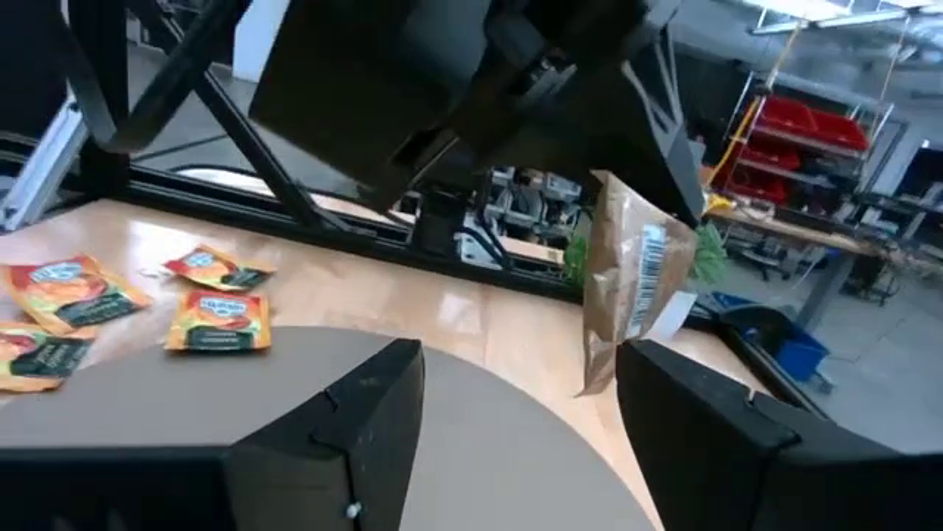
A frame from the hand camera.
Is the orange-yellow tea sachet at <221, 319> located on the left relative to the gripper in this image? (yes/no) Yes.
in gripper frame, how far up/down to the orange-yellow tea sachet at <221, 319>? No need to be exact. The gripper should go 11 cm down.
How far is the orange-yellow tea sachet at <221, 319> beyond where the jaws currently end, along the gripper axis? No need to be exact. The orange-yellow tea sachet at <221, 319>: 23 cm.
